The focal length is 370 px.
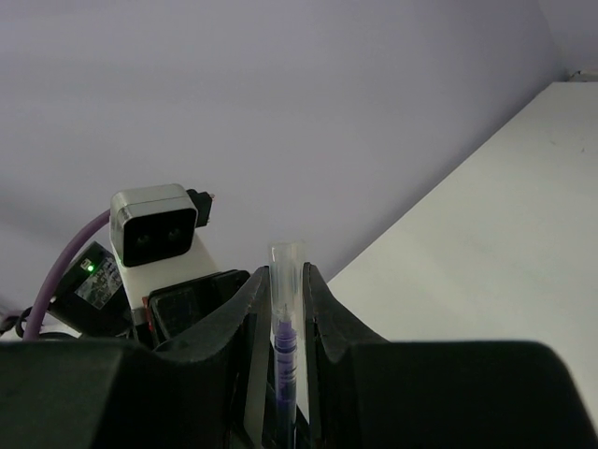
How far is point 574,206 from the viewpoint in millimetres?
453

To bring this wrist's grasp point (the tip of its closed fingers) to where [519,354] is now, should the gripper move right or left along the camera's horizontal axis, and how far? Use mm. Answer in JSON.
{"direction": "right", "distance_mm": 25}

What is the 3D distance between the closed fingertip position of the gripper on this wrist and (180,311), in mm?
87

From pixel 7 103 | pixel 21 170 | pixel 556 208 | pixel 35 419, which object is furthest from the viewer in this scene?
pixel 21 170

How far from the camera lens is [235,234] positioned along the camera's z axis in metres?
0.686

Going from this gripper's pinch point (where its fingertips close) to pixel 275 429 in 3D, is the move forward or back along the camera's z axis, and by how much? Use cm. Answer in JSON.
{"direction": "forward", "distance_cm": 2.5}

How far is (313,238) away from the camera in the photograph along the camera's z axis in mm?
717

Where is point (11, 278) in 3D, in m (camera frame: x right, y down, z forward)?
(-0.507, 0.090, 0.640)

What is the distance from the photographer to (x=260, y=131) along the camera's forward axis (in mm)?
623

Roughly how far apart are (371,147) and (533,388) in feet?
2.177

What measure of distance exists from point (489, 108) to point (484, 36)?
125 mm

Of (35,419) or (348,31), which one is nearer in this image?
(35,419)

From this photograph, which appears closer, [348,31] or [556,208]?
[556,208]

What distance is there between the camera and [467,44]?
62.7 centimetres

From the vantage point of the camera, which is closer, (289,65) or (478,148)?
(289,65)

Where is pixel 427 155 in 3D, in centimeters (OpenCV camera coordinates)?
(23.8, -13.4, 69.2)

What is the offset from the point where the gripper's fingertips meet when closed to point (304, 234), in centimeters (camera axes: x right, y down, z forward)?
(1.1, -0.6, 56.1)

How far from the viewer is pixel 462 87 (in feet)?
2.144

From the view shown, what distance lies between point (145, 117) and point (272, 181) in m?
0.229

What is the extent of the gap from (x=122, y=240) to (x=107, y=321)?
3.40 inches

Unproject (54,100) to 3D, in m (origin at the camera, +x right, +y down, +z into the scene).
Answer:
(-0.368, -0.189, 0.546)

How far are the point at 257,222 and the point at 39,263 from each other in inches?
15.18

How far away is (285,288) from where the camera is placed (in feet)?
0.488

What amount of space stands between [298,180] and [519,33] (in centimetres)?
46.1

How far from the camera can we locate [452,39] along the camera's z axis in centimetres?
61.9

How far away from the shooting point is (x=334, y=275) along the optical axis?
757 millimetres

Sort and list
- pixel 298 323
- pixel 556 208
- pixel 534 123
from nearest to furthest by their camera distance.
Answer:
pixel 298 323
pixel 556 208
pixel 534 123
